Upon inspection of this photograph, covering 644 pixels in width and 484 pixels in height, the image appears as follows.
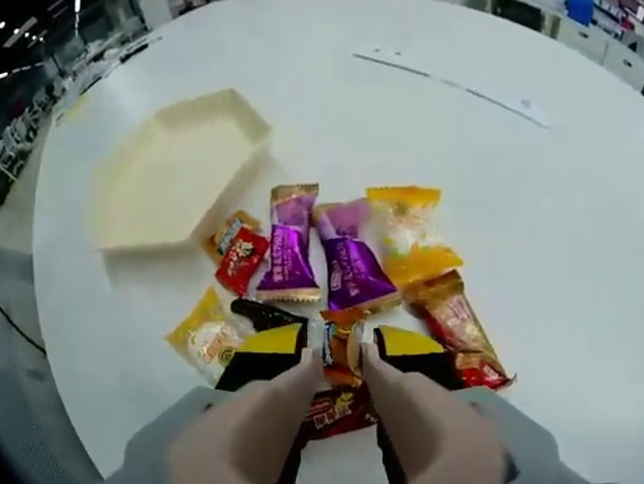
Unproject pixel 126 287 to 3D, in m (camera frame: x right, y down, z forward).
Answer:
(-0.169, 0.045, 0.187)

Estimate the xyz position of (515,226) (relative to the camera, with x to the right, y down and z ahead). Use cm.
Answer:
(14.7, -0.7, 16.7)

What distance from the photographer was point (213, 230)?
0.620ft

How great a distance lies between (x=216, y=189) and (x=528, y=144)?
30.7 centimetres

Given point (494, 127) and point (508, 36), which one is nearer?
point (494, 127)

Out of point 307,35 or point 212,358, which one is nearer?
point 212,358

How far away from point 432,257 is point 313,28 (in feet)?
1.701

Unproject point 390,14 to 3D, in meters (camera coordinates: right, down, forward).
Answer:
(0.153, -0.517, 0.443)

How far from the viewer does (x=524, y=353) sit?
12.5cm

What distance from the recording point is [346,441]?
0.401 ft

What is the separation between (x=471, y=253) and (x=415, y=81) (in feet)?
0.761

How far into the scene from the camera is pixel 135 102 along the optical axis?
379 millimetres

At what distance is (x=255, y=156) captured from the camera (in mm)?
198

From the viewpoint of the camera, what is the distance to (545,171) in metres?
0.186

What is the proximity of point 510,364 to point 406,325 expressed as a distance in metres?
0.076

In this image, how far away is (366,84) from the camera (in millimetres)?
278

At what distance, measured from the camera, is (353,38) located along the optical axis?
0.364 meters

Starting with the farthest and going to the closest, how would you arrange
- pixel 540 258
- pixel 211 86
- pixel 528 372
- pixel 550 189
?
pixel 211 86 → pixel 550 189 → pixel 540 258 → pixel 528 372

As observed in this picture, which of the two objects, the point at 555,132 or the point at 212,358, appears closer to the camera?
the point at 212,358

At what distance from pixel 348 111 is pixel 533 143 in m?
0.204

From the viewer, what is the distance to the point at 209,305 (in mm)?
158

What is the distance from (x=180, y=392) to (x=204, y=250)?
108 mm

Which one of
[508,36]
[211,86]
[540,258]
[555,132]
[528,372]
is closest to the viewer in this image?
[528,372]
